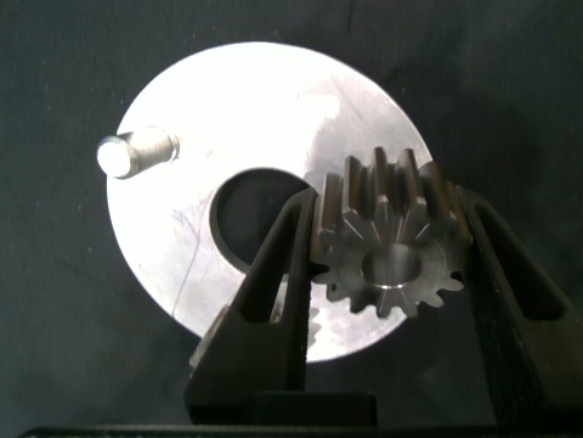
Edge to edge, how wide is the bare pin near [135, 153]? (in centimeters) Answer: about 1.4cm
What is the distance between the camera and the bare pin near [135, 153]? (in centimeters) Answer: about 12.6cm
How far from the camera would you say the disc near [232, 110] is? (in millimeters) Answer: about 144mm
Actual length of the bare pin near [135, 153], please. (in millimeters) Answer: about 30mm
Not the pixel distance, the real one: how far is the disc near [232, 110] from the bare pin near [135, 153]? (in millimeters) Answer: about 37mm
